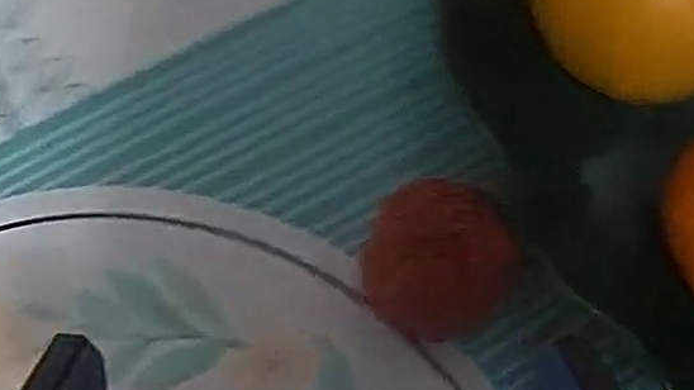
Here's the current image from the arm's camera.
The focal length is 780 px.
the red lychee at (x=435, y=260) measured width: 33 millimetres
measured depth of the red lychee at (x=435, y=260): 150 millimetres
